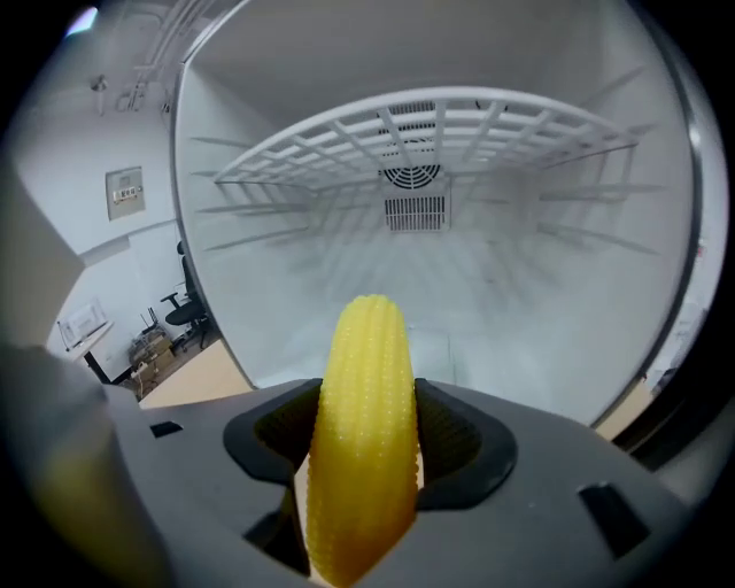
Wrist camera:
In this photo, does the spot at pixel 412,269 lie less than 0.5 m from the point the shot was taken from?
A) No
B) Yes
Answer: B)
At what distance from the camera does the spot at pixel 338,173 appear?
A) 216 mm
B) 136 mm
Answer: A)
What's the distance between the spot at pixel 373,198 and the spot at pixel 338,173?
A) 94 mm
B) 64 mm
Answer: B)
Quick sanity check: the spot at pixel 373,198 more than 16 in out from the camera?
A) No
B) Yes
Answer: A)
